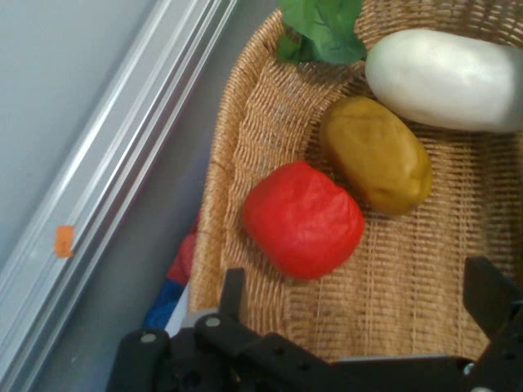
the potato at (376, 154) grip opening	2 inches
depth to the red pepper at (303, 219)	12 inches
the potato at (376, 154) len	3 inches
